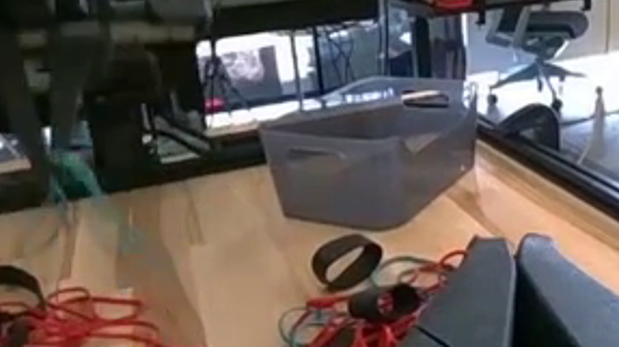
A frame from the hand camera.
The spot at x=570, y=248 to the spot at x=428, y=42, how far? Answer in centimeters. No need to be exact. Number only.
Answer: 232
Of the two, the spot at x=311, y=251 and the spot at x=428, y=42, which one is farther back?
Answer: spot at x=428, y=42
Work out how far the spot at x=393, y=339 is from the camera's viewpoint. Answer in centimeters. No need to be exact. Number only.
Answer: 39
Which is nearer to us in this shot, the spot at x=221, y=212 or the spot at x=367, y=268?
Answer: spot at x=367, y=268
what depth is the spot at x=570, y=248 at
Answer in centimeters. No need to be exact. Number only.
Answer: 49
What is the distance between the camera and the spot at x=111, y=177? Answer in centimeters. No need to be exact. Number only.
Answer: 75
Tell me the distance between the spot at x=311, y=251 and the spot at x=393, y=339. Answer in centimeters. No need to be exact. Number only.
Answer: 18
